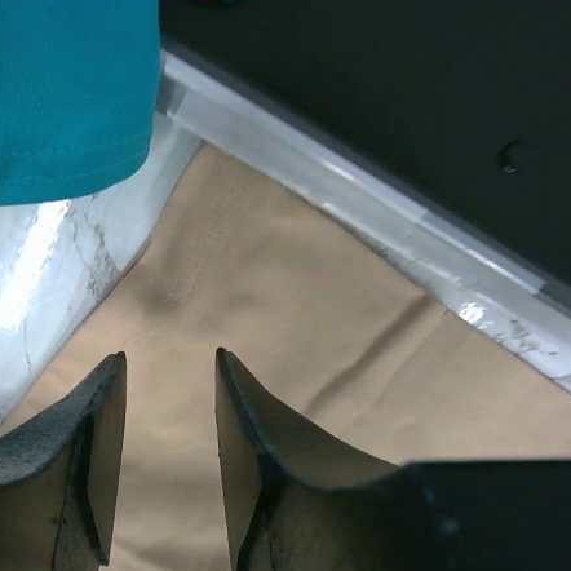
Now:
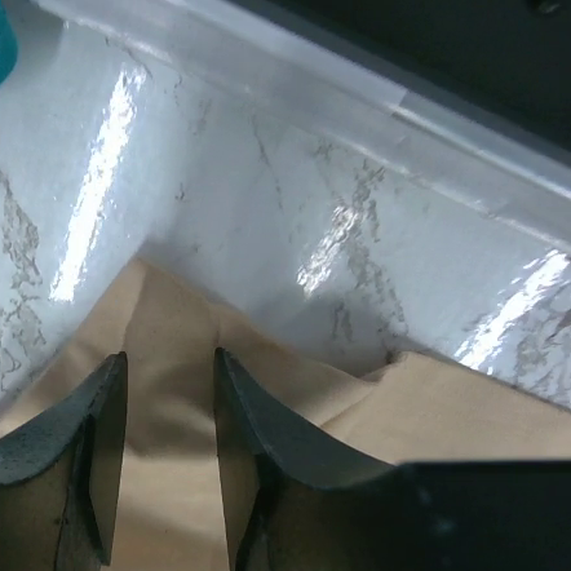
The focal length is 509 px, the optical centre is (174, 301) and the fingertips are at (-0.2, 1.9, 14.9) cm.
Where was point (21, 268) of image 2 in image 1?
[99, 302]
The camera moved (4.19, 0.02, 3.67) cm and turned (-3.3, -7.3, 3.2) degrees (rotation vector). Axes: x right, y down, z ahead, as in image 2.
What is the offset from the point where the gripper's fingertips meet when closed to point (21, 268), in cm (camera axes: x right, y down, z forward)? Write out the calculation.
Match in image 1: (99, 302)
Lens distortion: small
With the camera's turn undone = (99, 302) rotated by (3.3, 7.3, -3.2) degrees = (164, 275)
Disparity in x = 164 - 21 = 143 px
Pixels from centre = 164 - 174 = -10 px
Depth = (focal length · move right - pixels from centre · move ahead) / disparity = (509 · 4.19 - (-10) · 3.67) / 143 = (2132.71 - (-36.7)) / 143 = 2169.41 / 143 = 15.2 cm
Right of the camera = (x - centre x) · depth / focal length = (21 - 174) · 15.2 / 509 = -4.6 cm
Down from the camera = (y - centre y) · depth / focal length = (268 - 301) · 15.2 / 509 = -1.0 cm
Offset = (right, down, depth) - fingertips = (-4.6, -1.0, 15.2) - (-0.2, 1.9, 14.9) = (-4.4, -2.9, 0.3) cm
Between the fingers? no
